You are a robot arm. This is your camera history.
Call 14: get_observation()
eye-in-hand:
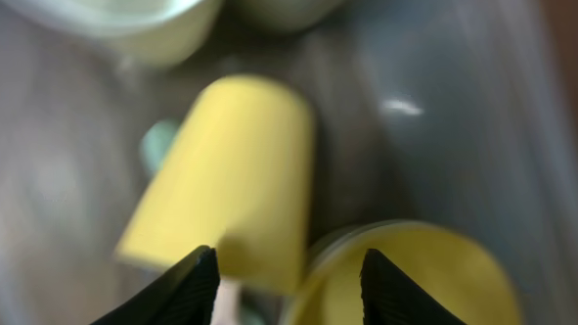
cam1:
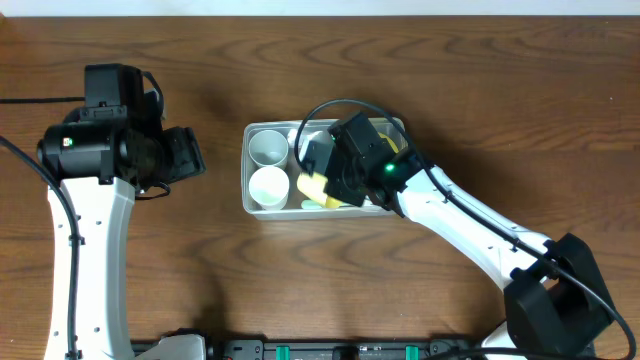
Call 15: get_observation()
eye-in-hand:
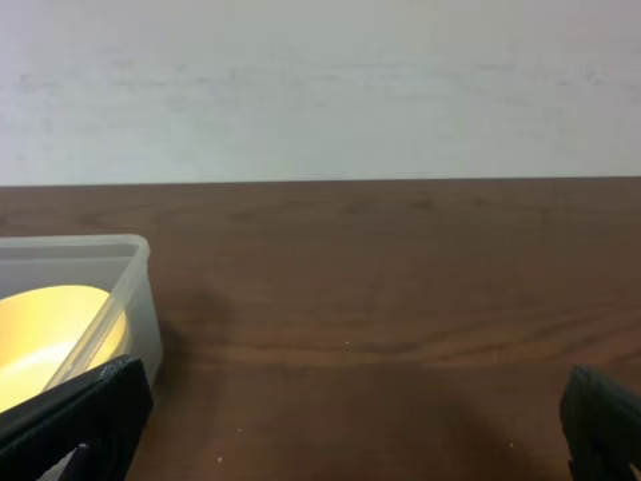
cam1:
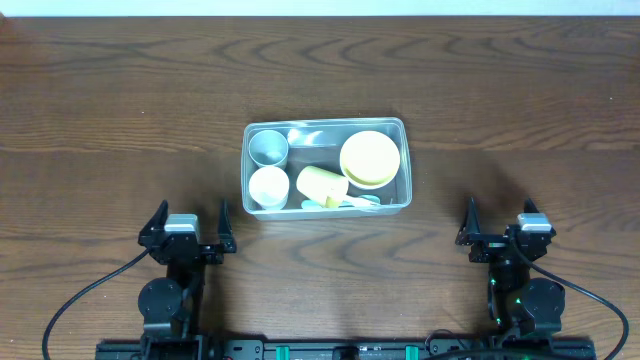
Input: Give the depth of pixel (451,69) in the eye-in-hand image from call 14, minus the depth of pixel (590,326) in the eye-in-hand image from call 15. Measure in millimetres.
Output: -116 millimetres
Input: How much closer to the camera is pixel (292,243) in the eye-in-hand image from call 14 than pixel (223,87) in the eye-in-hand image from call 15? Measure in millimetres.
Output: 419 millimetres
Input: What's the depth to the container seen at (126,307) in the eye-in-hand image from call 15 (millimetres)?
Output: ~277 millimetres
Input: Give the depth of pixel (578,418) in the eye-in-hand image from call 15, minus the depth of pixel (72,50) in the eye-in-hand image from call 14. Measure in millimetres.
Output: -87 millimetres
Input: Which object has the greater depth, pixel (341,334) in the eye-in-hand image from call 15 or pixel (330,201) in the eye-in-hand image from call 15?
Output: Pixel (330,201) in the eye-in-hand image from call 15
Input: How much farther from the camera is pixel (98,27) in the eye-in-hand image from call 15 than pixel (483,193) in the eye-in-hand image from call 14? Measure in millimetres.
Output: 287 millimetres
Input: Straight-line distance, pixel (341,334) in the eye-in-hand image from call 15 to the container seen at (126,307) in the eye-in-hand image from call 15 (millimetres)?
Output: ~160 millimetres
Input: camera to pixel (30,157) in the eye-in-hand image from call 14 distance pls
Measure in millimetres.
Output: ~166 millimetres
